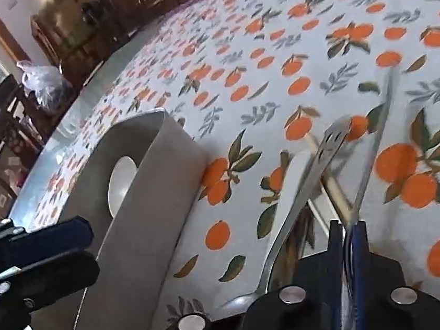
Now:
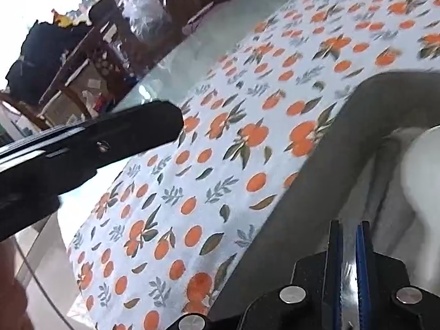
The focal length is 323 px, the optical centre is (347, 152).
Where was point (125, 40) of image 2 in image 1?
[30, 115]
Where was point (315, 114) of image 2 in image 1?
hidden
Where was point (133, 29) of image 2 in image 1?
[39, 100]
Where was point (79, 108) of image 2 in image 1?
[4, 188]
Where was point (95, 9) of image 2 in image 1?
out of view
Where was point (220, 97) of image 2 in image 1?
[76, 158]
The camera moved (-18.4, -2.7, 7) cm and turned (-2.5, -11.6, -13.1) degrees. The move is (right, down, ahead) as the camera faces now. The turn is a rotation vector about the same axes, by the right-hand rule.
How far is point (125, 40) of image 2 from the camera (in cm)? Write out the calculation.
Match in image 1: (30, 115)
Lens distortion: too large to triangulate
Depth by eye ≈ 126.9 cm
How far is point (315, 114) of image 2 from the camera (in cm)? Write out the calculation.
Match in image 1: hidden, so can't triangulate
Depth by eye ≈ 30.9 cm
